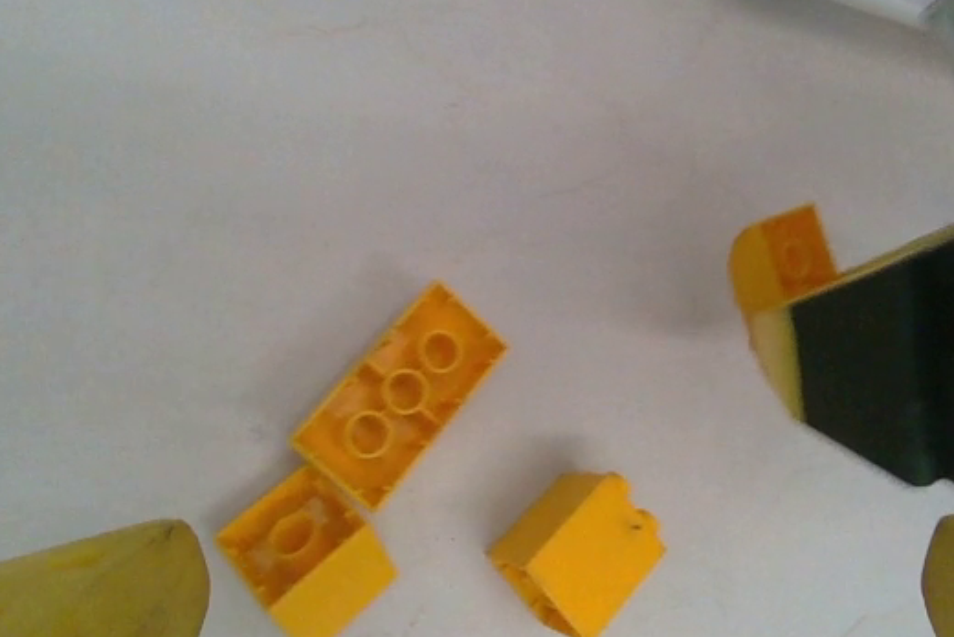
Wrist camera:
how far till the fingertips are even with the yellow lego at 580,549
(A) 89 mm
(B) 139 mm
(A)
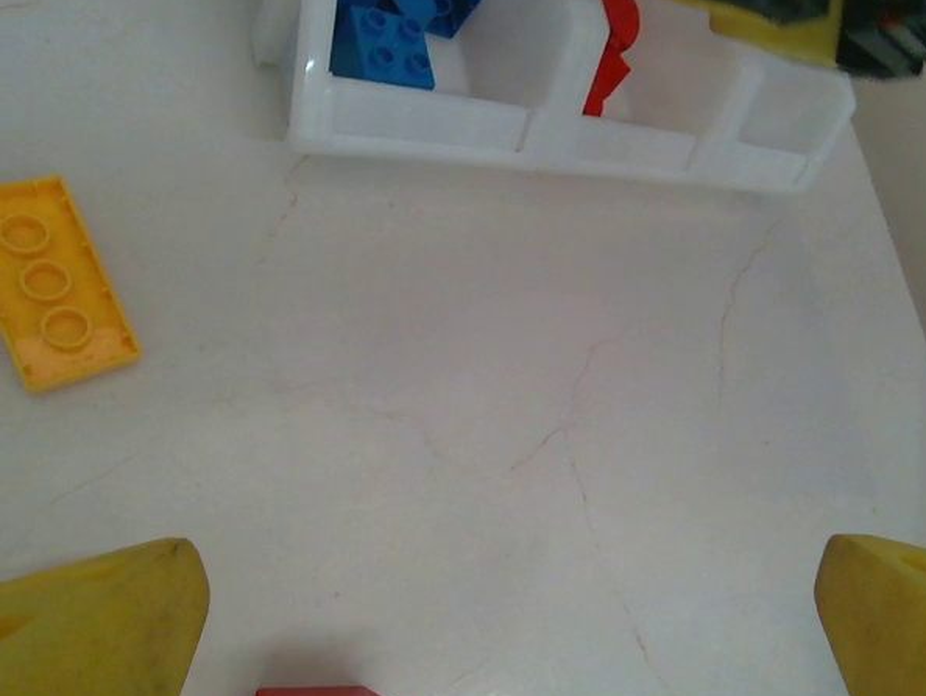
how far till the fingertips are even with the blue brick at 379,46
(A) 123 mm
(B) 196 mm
(B)
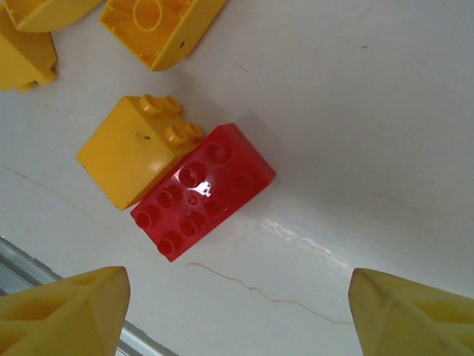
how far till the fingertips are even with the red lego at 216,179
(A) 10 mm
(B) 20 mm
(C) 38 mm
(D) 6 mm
(C)
